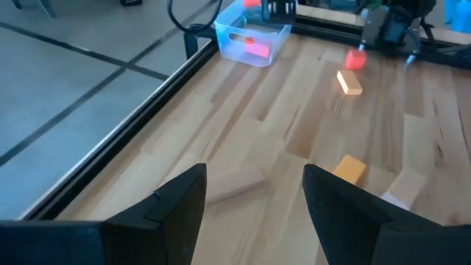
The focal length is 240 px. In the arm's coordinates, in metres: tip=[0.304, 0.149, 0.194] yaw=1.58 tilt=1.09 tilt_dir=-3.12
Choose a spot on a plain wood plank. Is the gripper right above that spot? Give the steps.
Plain wood plank: pixel (234, 182)
Spot straight below the gripper: below the picture
Gap right in the picture ≈ -0.020 m
Gap up in the picture ≈ 0.114 m
Picture right, in the arm's axes = (cos(yaw), sin(yaw)) = (cos(1.58), sin(1.58)) = (-0.009, 1.000)
Picture up, in the arm's axes = (-sin(yaw), cos(yaw)) = (-1.000, -0.009)
Move = gap right × picture right + gap up × picture up = -0.020 × (-0.009, 1.000) + 0.114 × (-1.000, -0.009) = (-0.114, -0.021) m
Target = tip + move = (0.304, 0.149) + (-0.114, -0.021) = (0.190, 0.128) m
Length of the move = √((-0.114)² + (-0.021)²) = 0.116 m
Lined up (within 0.02 m)? 0.116 ≥ 0.02, so no
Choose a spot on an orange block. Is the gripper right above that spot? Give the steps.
Orange block: pixel (349, 168)
Spot straight below the gripper: below the picture
Gap right in the picture ≈ 0.137 m
Gap up in the picture ≈ 0.125 m
Picture right, in the arm's axes = (cos(yaw), sin(yaw)) = (cos(1.58), sin(1.58)) = (-0.009, 1.000)
Picture up, in the arm's axes = (-sin(yaw), cos(yaw)) = (-1.000, -0.009)
Move = gap right × picture right + gap up × picture up = 0.137 × (-0.009, 1.000) + 0.125 × (-1.000, -0.009) = (-0.126, 0.136) m
Target = tip + move = (0.304, 0.149) + (-0.126, 0.136) = (0.178, 0.285) m
Length of the move = √((-0.126)² + 0.136²) = 0.185 m
Lined up (within 0.02 m)? 0.185 ≥ 0.02, so no
